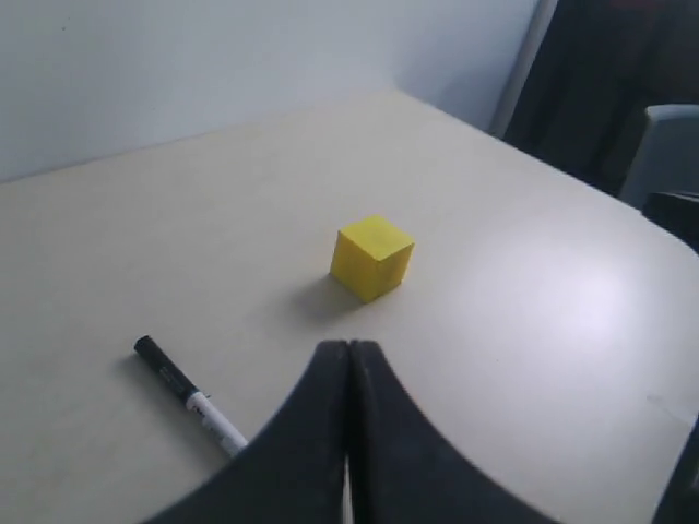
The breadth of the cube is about 9.1 cm.
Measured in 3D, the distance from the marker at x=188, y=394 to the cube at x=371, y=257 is 21.2 cm.
